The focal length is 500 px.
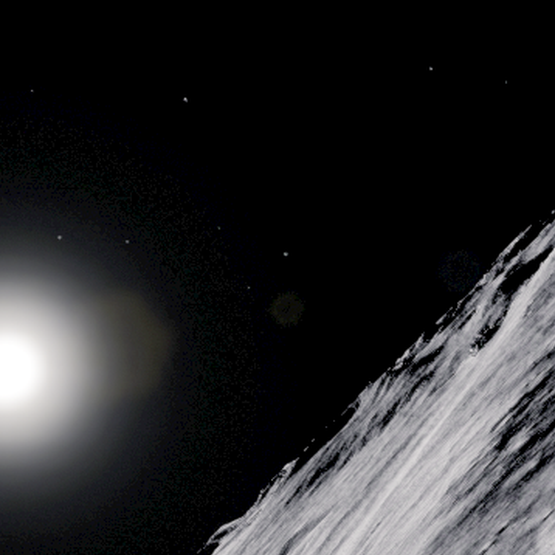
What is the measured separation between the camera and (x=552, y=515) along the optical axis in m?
11.8

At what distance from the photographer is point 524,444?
65.6 ft

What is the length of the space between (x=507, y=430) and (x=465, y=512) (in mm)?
8036

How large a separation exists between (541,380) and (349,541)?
36551mm

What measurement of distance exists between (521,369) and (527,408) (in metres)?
15.8

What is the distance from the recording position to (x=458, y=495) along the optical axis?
20.9 metres

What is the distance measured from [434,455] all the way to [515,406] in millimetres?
11329

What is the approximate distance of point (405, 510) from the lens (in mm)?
28703

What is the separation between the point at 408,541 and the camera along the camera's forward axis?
2170 centimetres

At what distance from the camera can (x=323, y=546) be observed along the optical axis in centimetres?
7534

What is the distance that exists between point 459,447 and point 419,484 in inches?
153

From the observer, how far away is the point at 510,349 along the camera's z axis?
5844cm

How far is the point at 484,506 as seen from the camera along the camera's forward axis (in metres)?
17.0

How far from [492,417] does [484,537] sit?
1827 cm

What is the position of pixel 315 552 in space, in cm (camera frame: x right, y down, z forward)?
(656, 4348, 7669)

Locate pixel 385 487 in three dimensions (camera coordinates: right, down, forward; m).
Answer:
(15.81, 30.18, 68.24)

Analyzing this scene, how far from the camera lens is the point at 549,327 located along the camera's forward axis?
47722mm

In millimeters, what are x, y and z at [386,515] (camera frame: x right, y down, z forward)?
(7972, 17007, 33886)
